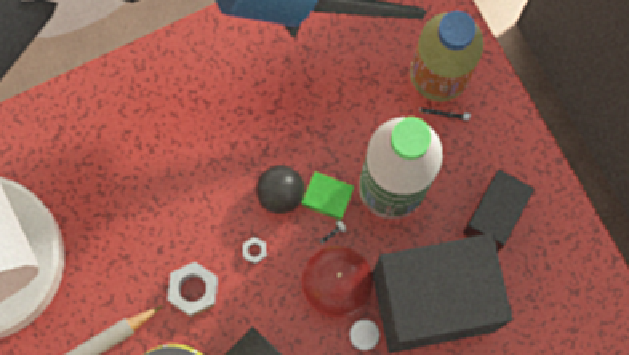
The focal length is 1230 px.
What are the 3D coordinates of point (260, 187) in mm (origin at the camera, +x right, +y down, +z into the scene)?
(-46, 9, 1046)

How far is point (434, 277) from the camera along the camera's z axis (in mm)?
971

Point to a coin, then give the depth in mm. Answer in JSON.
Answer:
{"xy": [364, 335], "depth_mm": 1052}

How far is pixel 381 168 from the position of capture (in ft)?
3.138

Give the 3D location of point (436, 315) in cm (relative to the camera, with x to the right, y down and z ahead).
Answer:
(9.5, 10.8, 96.4)

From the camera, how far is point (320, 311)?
102.4 cm

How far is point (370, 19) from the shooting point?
112.0 centimetres

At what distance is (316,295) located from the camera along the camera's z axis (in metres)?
1.014

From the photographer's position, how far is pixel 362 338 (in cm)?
105.1

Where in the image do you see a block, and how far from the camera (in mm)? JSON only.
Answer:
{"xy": [327, 195], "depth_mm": 1066}

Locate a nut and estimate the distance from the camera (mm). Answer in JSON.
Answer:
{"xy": [189, 274], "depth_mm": 1042}

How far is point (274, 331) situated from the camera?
1053 mm

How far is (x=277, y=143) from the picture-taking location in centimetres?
109.1
